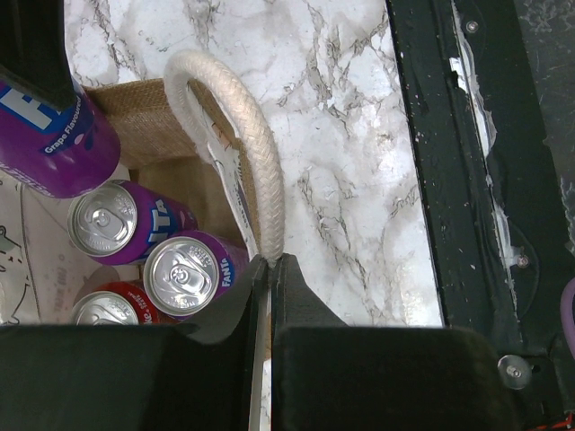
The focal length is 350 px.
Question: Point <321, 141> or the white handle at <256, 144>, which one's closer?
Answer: white handle at <256, 144>

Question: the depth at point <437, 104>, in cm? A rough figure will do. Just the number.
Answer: 35

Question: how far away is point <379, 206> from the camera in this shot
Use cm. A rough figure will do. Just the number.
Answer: 35

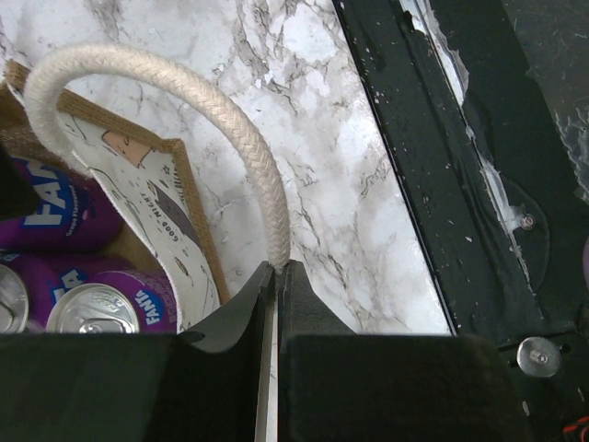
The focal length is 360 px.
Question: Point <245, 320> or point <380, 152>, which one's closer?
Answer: point <245, 320>

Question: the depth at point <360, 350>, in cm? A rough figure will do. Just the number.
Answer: 3

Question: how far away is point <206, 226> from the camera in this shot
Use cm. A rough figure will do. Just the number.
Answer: 30

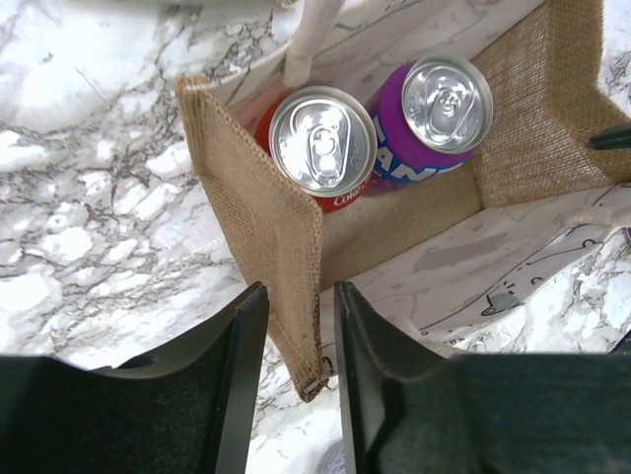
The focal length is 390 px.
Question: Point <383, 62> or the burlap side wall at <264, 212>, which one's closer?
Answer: burlap side wall at <264, 212>

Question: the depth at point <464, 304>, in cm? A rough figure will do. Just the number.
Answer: 19

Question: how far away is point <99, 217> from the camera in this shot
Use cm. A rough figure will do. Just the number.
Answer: 27

